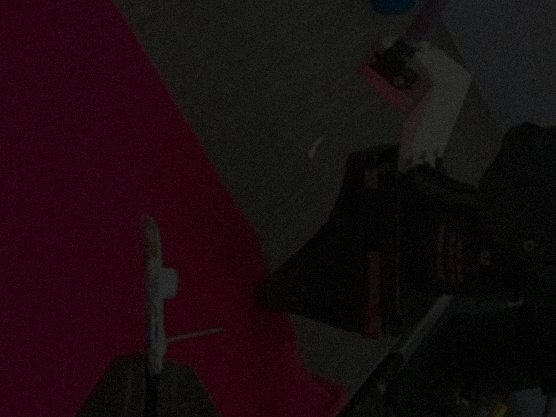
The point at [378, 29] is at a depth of 28.9 inches.
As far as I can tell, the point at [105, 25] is 19.3 inches from the camera.
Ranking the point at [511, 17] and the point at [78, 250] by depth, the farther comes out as the point at [511, 17].
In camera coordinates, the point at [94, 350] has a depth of 16.1 inches.
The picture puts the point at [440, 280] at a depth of 17.0 inches.
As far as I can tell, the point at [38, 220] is 16.1 inches from the camera.
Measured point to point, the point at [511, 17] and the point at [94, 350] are 23.0 inches apart.
